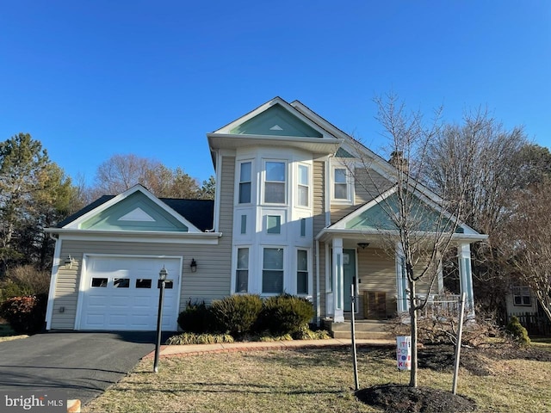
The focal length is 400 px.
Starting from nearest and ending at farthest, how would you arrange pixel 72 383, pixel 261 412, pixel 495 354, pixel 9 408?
1. pixel 9 408
2. pixel 261 412
3. pixel 72 383
4. pixel 495 354

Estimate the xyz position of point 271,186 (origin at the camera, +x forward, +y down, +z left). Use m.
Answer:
(13.04, -0.66, 0.13)

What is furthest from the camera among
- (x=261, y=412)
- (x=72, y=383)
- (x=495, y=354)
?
(x=495, y=354)

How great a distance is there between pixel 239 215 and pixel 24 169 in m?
21.5

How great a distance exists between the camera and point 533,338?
50.1 ft

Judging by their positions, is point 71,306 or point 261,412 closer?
point 261,412

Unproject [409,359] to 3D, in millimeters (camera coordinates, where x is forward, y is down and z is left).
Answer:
(5730, 2207, -1934)

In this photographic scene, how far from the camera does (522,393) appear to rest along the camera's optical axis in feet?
19.6

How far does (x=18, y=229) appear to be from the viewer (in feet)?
89.4

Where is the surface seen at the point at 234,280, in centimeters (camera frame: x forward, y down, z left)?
(1249, 232, 129)

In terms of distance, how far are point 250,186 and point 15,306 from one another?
25.6ft

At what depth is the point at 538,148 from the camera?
70.7ft

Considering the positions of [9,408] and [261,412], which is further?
[261,412]

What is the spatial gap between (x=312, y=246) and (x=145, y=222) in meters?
5.43

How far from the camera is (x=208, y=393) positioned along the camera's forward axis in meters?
5.52

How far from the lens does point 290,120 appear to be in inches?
530

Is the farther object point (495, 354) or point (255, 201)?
point (255, 201)

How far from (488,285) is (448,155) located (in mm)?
12519

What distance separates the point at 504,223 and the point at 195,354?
13974 millimetres

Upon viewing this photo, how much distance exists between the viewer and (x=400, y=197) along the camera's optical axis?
19.1 ft

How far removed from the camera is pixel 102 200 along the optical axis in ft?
45.6

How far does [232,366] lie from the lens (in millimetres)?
7312

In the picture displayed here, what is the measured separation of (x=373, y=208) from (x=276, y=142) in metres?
3.77
